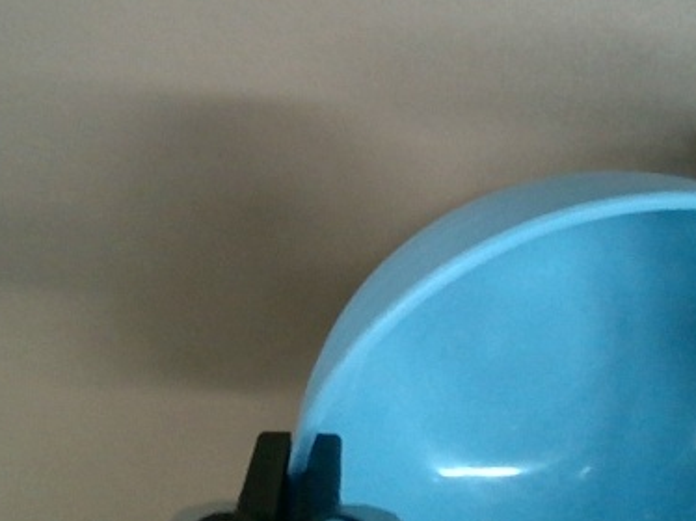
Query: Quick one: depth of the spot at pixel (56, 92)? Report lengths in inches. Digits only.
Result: 10.8
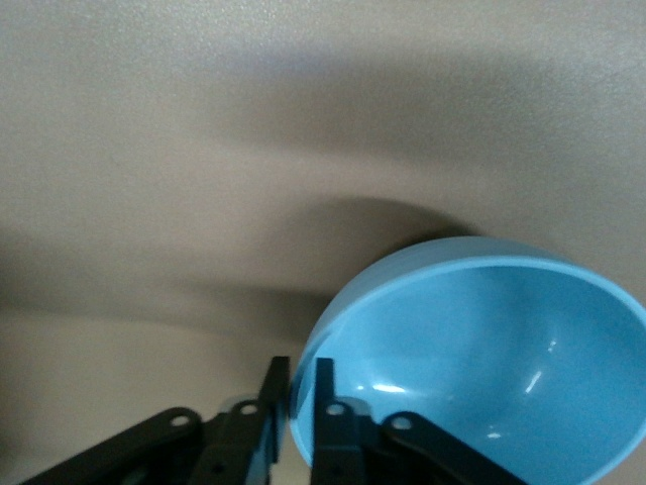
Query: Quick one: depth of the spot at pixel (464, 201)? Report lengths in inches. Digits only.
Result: 6.5
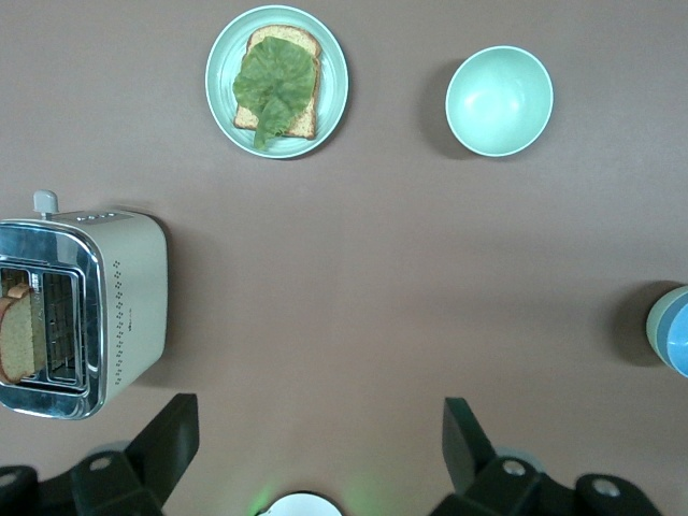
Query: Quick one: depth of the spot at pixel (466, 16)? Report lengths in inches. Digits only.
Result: 22.0
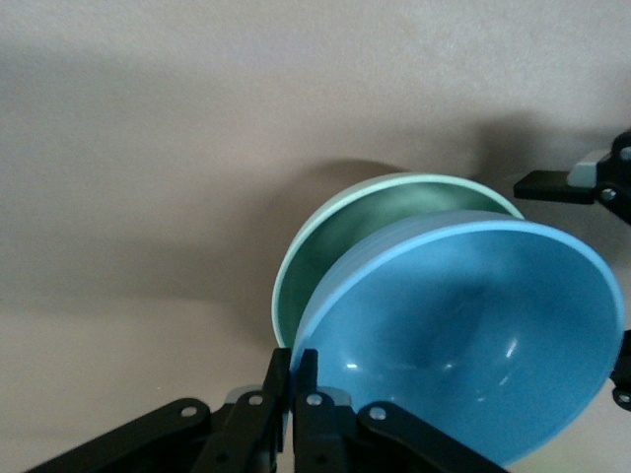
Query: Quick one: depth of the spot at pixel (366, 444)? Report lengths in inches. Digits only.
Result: 4.2
